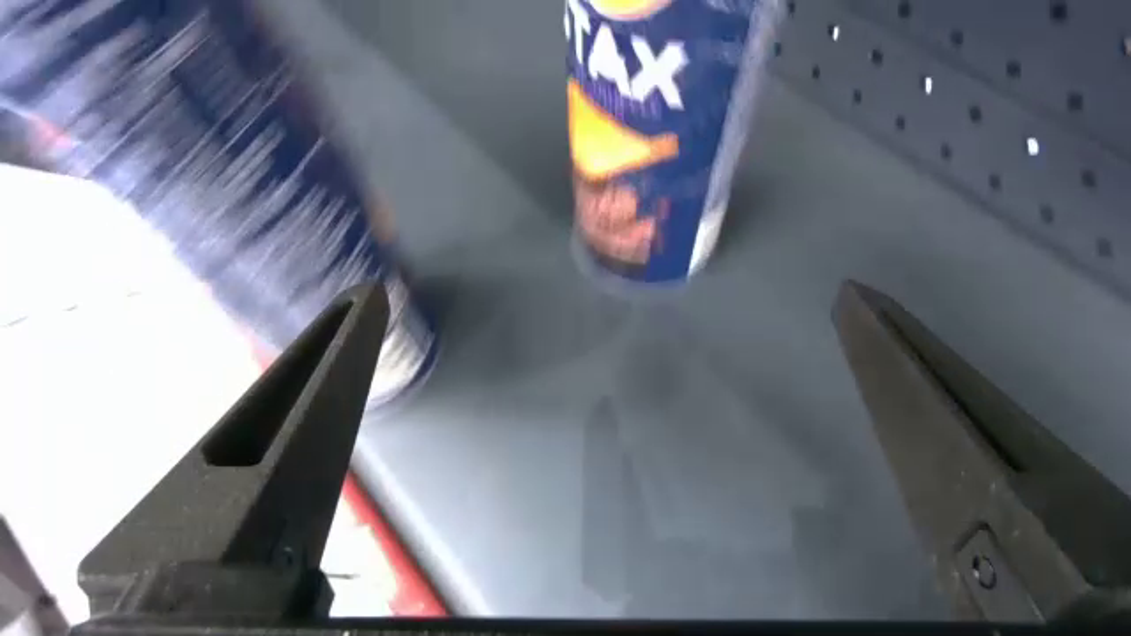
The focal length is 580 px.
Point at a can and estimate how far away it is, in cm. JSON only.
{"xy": [154, 96], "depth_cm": 11.0}
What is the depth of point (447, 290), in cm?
25.9
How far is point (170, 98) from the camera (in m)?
0.112
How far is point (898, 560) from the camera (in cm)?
20.0
